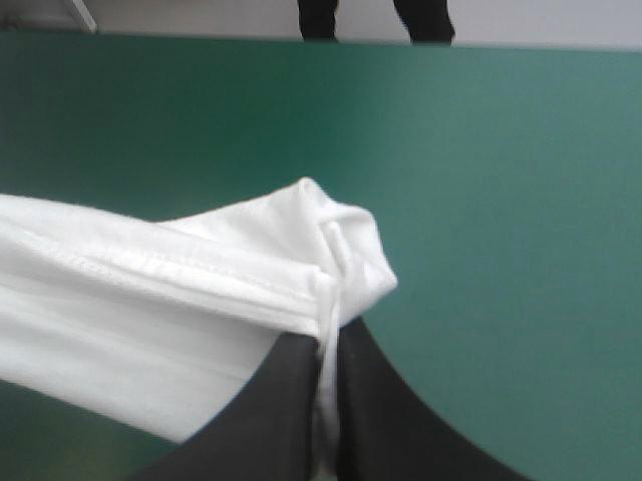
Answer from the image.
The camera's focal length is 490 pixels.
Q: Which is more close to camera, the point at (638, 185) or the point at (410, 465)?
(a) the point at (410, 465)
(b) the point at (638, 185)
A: a
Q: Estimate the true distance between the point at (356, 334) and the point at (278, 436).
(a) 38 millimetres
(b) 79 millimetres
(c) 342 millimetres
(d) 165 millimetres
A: a
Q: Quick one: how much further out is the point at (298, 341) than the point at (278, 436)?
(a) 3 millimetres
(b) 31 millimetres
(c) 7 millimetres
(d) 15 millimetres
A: b
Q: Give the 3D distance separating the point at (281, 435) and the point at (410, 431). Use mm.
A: 18 millimetres
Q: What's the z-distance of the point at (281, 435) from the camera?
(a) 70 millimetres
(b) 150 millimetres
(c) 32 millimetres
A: a
